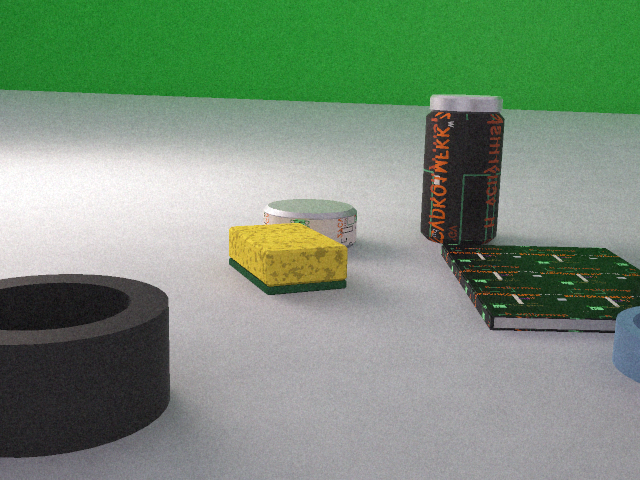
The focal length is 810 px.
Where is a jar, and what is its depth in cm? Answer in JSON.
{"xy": [462, 169], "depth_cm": 72.5}
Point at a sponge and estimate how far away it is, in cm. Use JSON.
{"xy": [287, 258], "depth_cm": 56.6}
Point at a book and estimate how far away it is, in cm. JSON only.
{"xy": [545, 286], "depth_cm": 57.3}
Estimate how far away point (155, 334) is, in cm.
35.7
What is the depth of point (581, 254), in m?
0.678
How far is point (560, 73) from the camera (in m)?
3.474
